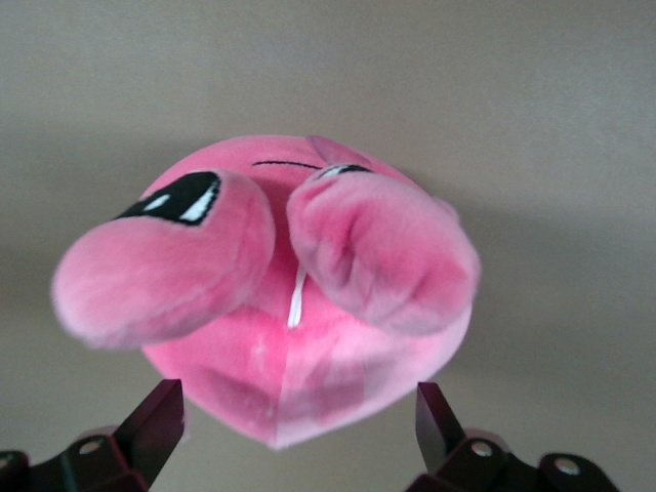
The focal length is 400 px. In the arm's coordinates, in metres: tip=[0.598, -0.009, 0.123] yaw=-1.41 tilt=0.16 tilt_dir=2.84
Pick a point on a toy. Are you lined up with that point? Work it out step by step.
Toy: pixel (277, 298)
Going straight down, the gripper lands at: (304, 391)
Error right in the image ≈ -0.004 m
Error up in the image ≈ 0.051 m
Image right, in the arm's axes = (cos(yaw), sin(yaw)) = (cos(-1.41), sin(-1.41)) = (0.160, -0.987)
Image up, in the arm's axes = (-sin(yaw), cos(yaw)) = (0.987, 0.160)
Move = error right * image right + error up * image up = -0.004 * (0.160, -0.987) + 0.051 * (0.987, 0.160) = (0.050, 0.012) m
Goal = tip + move = (0.598, -0.009) + (0.050, 0.012) = (0.648, 0.003) m
Distance to move = sqrt(0.050^2 + 0.012^2) = 0.051 m
Lined up (within 0.02 m)? 0.051 >= 0.02, so no
